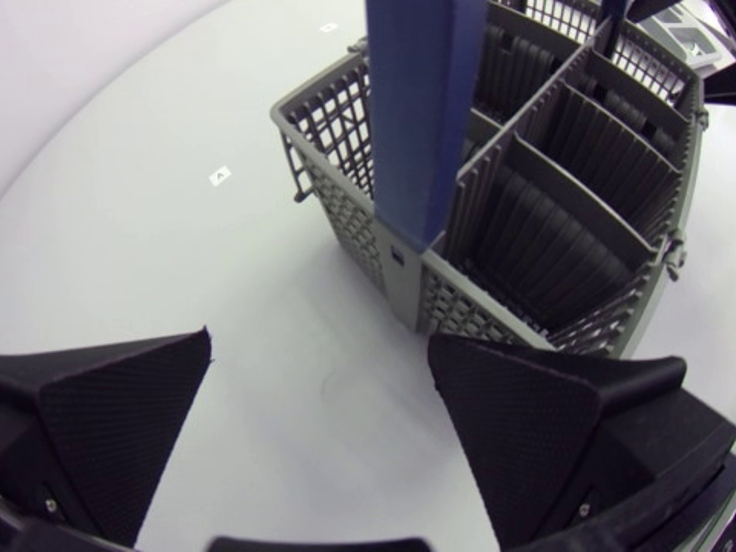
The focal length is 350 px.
Looking through the camera, the spot at (351, 471) is about 17.8cm away.
The spot at (137, 305) appears at a camera distance of 22.9cm.
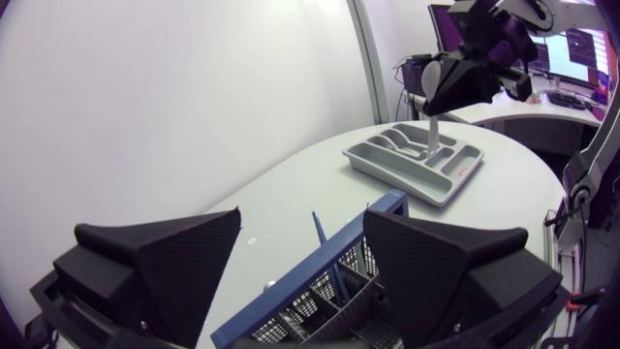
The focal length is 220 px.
Looking through the camera, the spot at (140, 64) is about 47.5cm away.
The spot at (277, 24) appears at a camera distance of 79.1cm.
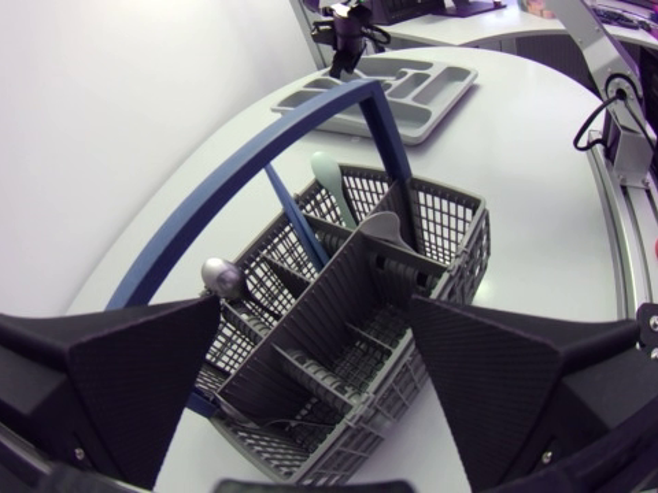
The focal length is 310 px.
Looking through the camera, the spot at (447, 337) is about 8.0cm away.
The spot at (429, 318) appears at a camera distance of 9.3cm.
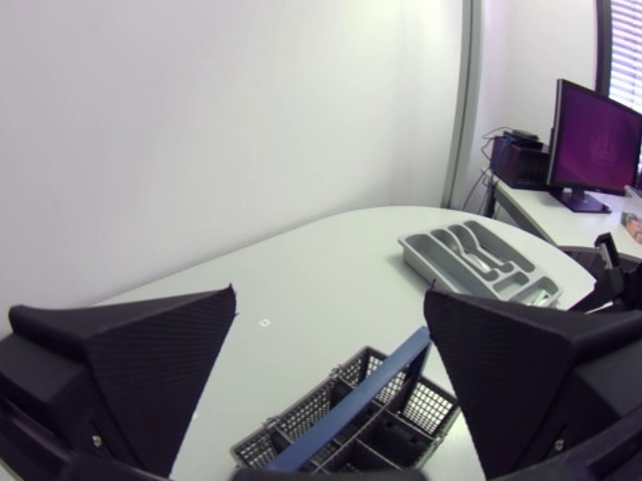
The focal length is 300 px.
Looking through the camera, the spot at (250, 191) is about 74.9cm away.
The spot at (367, 223) appears at a camera distance of 89.7cm.
